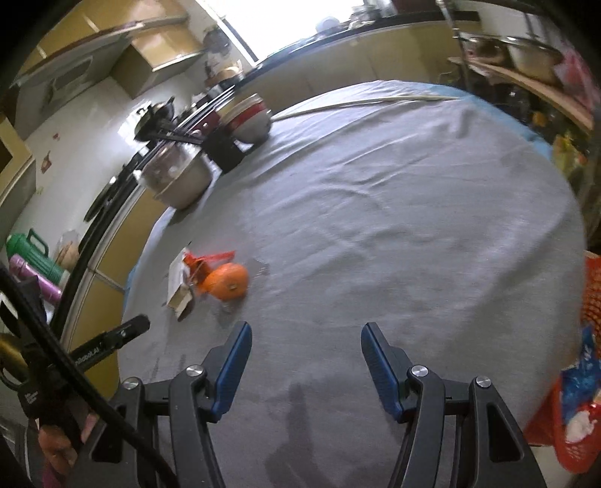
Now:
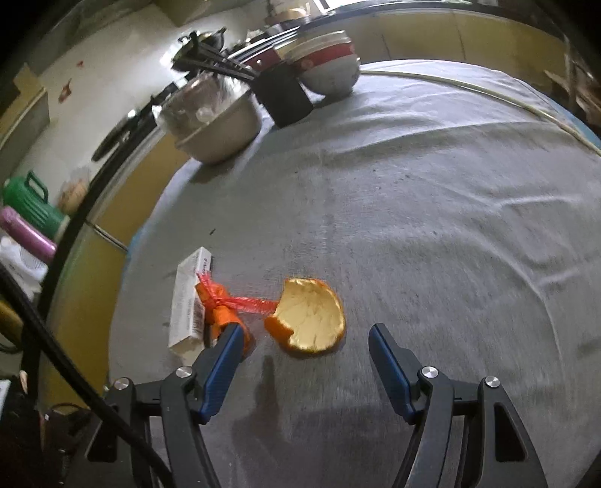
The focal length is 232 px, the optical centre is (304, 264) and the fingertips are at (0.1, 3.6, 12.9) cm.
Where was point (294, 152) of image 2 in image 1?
[233, 185]
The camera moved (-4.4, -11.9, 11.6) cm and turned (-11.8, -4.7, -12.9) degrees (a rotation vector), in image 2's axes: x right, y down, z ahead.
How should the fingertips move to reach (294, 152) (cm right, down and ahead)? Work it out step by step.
Same point in image 1: (233, 185)
Lens distortion: too large to triangulate
Estimated depth ≈ 26.6 cm
Right of the camera ≈ -1.2 cm
Down from the camera ≈ -14.0 cm
From the fingertips = (right, down, depth) − fingertips = (-1.2, -14.0, 26.6) − (0.1, 3.6, 12.9) = (-1.3, -17.6, 13.7) cm
If I closed now, would that point be between the fingertips? no
